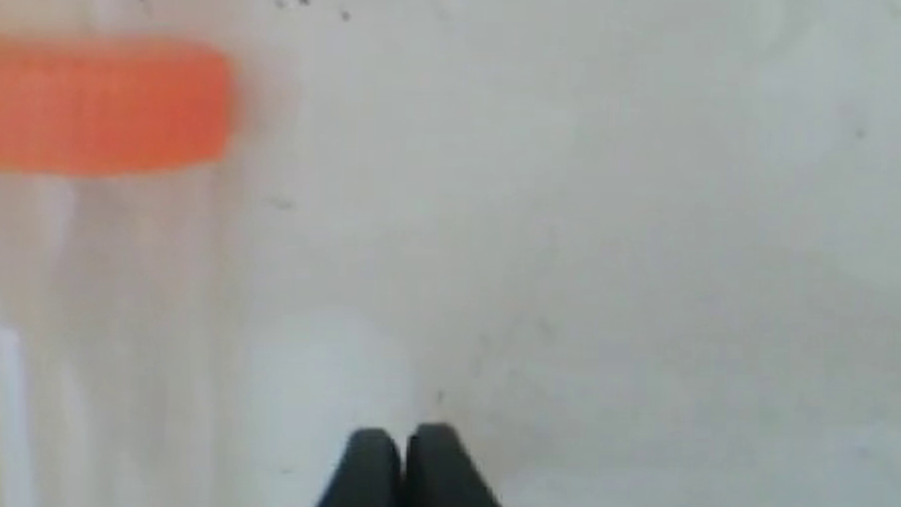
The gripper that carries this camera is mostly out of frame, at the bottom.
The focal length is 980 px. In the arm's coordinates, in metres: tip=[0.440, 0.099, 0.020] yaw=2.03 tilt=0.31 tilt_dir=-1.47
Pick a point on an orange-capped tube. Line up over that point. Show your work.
Orange-capped tube: pixel (129, 349)
Going straight down, the gripper lands at: (431, 442)
Offset right in the picture: about -0.046 m
Offset up in the picture: about 0.008 m
Picture right, in the arm's axes = (cos(yaw), sin(yaw)) = (cos(2.03), sin(2.03)) = (-0.443, 0.896)
Picture up, in the arm's axes = (-sin(yaw), cos(yaw)) = (-0.896, -0.443)
Move = offset right * picture right + offset up * picture up = -0.046 * (-0.443, 0.896) + 0.008 * (-0.896, -0.443) = (0.013, -0.045) m
New position = tip + move = (0.440, 0.099) + (0.013, -0.045) = (0.453, 0.054) m
Distance to move = sqrt(0.013^2 + (-0.045)^2) = 0.047 m
Lined up already (within 0.02 m)? 0.047 >= 0.02, so no
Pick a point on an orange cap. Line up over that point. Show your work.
Orange cap: pixel (119, 107)
Going straight down, the gripper lands at: (431, 442)
Offset right in the picture: about -0.035 m
Offset up in the picture: about 0.045 m
Picture right, in the arm's axes = (cos(yaw), sin(yaw)) = (cos(2.03), sin(2.03)) = (-0.443, 0.896)
Picture up, in the arm's axes = (-sin(yaw), cos(yaw)) = (-0.896, -0.443)
Move = offset right * picture right + offset up * picture up = -0.035 * (-0.443, 0.896) + 0.045 * (-0.896, -0.443) = (-0.025, -0.051) m
New position = tip + move = (0.440, 0.099) + (-0.025, -0.051) = (0.415, 0.048) m
Distance to move = sqrt((-0.025)^2 + (-0.051)^2) = 0.057 m
Lined up already (within 0.02 m)? 0.057 >= 0.02, so no
